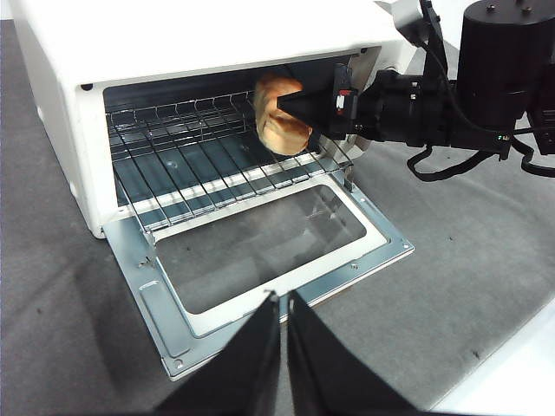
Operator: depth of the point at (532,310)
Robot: 47.9 cm
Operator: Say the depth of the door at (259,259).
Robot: 43.7 cm
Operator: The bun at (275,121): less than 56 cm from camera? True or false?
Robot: True
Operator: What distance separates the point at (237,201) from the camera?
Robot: 44.5 cm
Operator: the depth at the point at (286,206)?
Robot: 49.9 cm
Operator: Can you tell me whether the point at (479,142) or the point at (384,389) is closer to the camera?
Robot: The point at (384,389)
